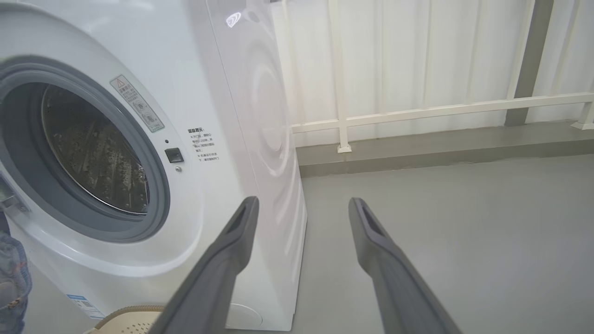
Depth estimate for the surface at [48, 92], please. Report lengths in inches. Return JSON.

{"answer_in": 15.8}

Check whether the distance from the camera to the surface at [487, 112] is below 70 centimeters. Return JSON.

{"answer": false}

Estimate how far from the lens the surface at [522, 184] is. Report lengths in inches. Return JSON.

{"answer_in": 34.1}

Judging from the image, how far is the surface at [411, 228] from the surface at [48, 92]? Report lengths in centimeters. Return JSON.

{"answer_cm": 98.9}

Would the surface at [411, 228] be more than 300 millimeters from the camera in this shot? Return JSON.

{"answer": true}

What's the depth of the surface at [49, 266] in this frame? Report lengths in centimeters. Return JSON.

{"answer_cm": 52.0}

